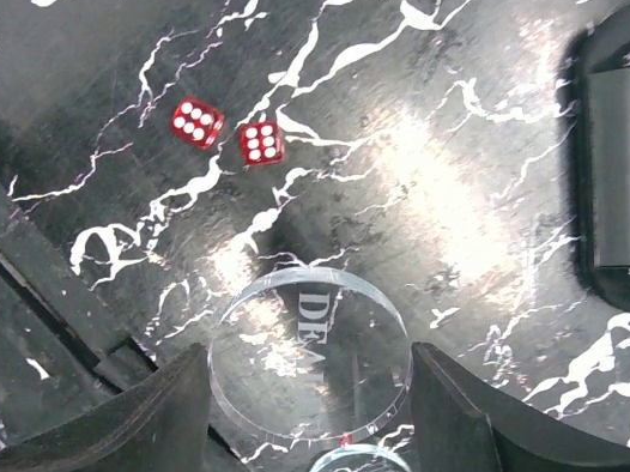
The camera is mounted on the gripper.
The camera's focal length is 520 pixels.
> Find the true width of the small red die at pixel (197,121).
2.1cm.
